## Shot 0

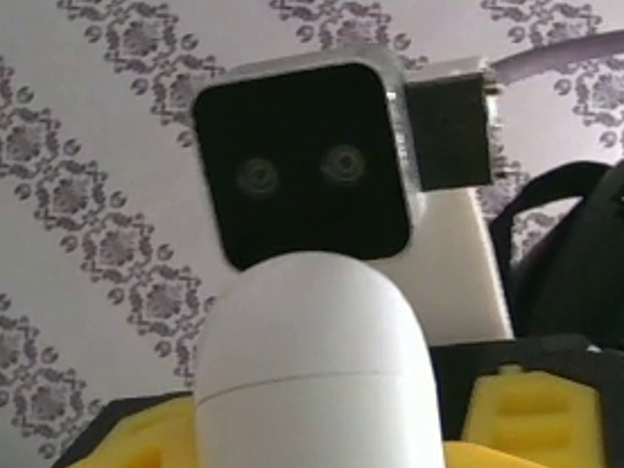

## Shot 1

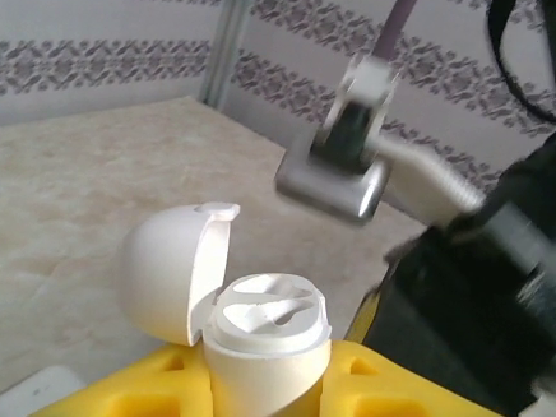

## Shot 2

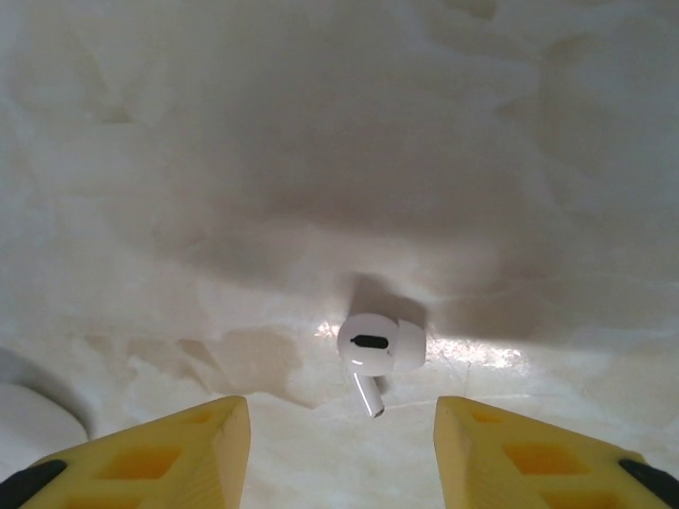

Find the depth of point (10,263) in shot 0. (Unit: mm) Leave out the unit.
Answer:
762
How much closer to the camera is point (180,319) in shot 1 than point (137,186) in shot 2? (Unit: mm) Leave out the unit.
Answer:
35
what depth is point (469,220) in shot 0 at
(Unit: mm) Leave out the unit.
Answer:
183
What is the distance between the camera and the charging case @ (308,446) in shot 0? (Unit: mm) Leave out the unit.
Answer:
72
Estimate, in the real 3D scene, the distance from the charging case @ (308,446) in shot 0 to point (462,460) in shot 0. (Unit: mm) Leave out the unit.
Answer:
19
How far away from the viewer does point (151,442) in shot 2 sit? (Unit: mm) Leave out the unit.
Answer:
70
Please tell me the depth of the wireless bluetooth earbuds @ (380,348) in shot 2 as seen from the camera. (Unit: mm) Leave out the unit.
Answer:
99
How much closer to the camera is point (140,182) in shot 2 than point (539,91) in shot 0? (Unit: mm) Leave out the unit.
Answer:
639
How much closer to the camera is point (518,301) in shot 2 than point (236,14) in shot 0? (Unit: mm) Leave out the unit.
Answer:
641
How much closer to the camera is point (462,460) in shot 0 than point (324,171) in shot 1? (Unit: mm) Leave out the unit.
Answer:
105
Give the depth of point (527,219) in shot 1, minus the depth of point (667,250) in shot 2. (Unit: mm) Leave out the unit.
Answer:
87
